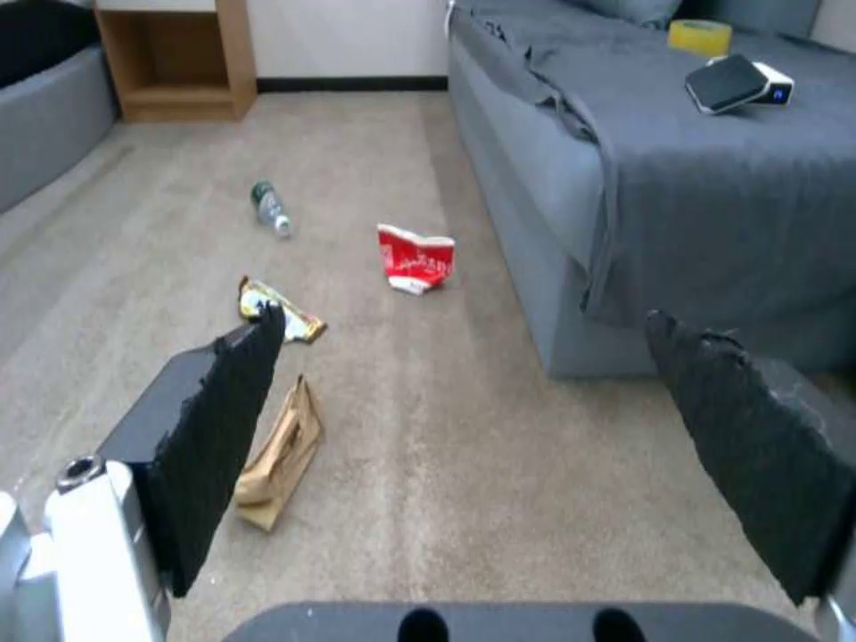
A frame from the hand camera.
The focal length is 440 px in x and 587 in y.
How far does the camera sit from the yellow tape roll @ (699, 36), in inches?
Close to 34.8 in.
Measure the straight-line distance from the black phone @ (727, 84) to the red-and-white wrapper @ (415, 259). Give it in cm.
Looks like 55.1 cm.
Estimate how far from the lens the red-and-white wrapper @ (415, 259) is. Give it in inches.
Close to 34.3 in.
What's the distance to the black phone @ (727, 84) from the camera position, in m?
It's about 0.637 m away.
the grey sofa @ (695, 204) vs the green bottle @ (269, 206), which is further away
Looks like the green bottle.
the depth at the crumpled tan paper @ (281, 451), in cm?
It's about 52.6 cm away.
